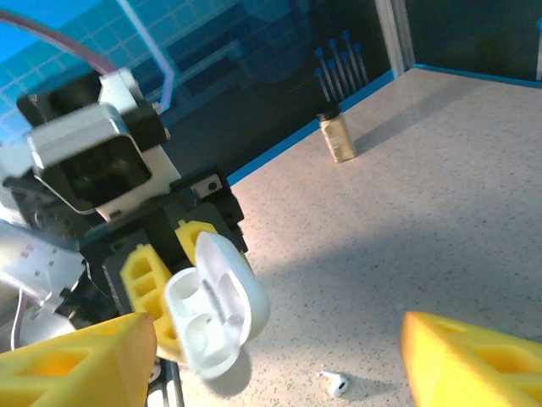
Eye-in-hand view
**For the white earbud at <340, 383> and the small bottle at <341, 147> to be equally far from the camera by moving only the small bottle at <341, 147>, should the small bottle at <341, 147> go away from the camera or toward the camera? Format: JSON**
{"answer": "toward the camera"}

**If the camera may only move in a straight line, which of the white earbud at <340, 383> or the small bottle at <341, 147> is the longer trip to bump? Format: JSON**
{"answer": "the small bottle"}

